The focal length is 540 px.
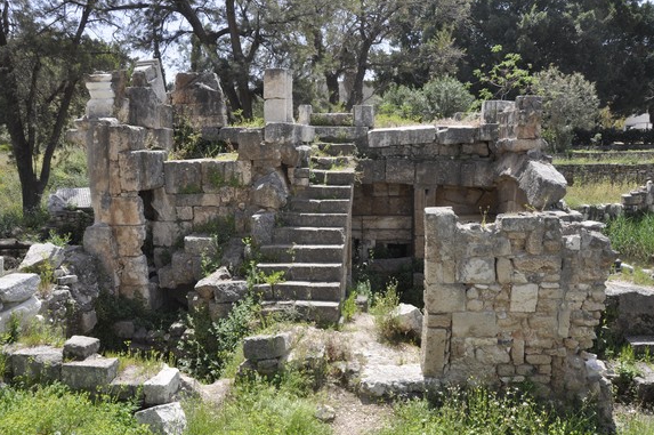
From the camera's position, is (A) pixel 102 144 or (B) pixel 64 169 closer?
(A) pixel 102 144

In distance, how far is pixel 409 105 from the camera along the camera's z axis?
18616mm

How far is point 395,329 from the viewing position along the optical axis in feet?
23.4

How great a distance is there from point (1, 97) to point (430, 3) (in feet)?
56.1

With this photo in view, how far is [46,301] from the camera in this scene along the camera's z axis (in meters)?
7.11

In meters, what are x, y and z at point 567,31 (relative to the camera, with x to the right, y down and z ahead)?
(14.17, -10.94, 31.94)

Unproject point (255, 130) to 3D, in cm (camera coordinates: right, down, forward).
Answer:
(-119, -143, 897)

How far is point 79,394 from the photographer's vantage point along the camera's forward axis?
5.37 m

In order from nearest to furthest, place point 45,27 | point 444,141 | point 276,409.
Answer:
1. point 276,409
2. point 444,141
3. point 45,27

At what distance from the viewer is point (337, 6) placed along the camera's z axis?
21.1 meters

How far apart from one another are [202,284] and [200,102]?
4.38 meters

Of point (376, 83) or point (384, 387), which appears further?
point (376, 83)

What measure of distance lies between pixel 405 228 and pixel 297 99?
10.6 meters

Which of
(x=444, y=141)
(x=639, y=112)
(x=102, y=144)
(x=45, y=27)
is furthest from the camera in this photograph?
(x=639, y=112)

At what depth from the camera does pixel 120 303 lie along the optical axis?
334 inches

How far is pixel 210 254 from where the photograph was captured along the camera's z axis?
28.2 ft

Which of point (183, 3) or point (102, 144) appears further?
point (183, 3)

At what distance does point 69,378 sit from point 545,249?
16.4 ft

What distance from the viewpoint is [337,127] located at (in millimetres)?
11577

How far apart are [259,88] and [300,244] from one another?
1319 centimetres

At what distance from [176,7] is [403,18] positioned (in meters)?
9.43

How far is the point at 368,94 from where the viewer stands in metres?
34.6

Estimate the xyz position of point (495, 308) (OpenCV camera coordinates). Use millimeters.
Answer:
(1794, 969, 5768)
